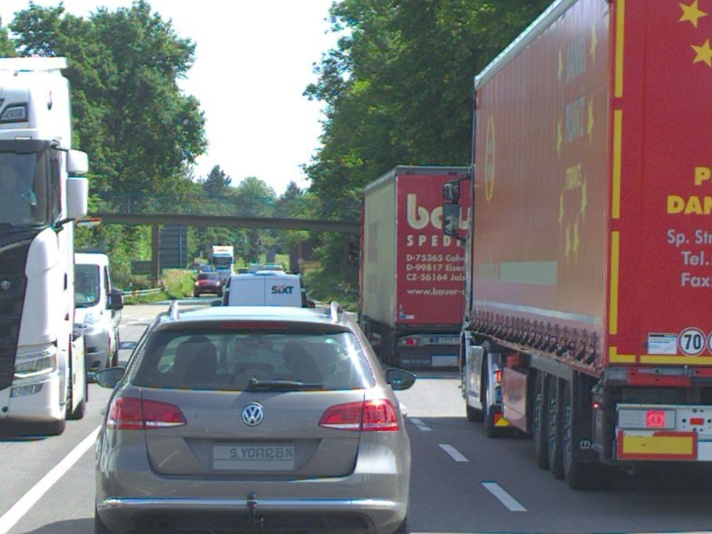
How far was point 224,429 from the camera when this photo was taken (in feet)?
48.2

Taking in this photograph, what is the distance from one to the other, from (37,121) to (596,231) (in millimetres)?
8420

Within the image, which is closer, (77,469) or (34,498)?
(34,498)

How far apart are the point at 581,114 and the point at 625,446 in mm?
4726

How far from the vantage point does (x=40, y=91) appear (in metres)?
28.9

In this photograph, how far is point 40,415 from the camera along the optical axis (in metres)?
28.6

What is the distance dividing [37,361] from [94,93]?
3854mm

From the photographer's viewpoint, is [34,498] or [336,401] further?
[34,498]

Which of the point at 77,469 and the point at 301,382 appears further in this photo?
the point at 77,469

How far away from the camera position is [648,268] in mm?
19245

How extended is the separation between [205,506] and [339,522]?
2.30 ft

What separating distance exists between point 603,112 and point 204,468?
8205 millimetres

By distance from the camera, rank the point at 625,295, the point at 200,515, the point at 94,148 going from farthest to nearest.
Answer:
1. the point at 94,148
2. the point at 625,295
3. the point at 200,515

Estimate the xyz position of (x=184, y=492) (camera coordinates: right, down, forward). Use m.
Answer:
(-0.88, 1.16, 14.63)

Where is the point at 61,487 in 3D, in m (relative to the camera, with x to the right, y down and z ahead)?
(-2.35, 1.75, 22.66)

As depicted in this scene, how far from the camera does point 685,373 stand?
756 inches

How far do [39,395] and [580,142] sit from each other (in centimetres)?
741

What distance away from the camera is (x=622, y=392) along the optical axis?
71.3 ft

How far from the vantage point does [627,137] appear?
65.1 feet

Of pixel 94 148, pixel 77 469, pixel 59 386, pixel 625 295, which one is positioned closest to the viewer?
pixel 625 295

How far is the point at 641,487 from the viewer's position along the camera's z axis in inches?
865

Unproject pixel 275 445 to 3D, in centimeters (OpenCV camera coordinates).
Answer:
(-47, 105, 1671)

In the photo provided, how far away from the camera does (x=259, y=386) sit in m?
14.8
